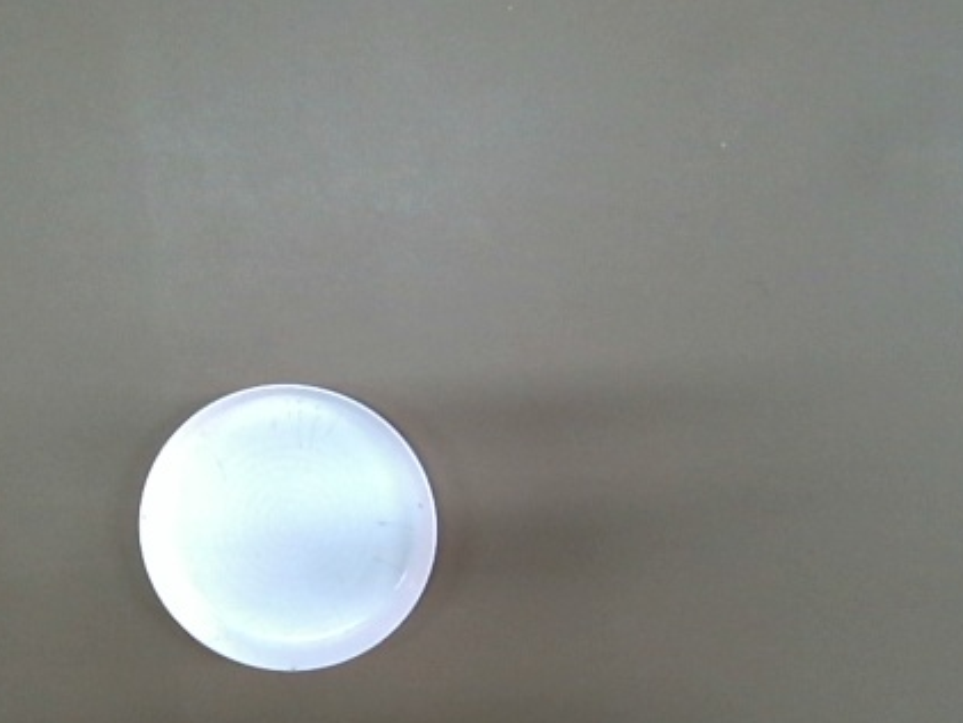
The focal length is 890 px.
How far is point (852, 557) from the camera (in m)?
0.575
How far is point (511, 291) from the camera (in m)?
0.545
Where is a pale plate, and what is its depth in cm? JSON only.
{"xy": [289, 527], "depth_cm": 56.9}
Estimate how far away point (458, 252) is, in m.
0.541
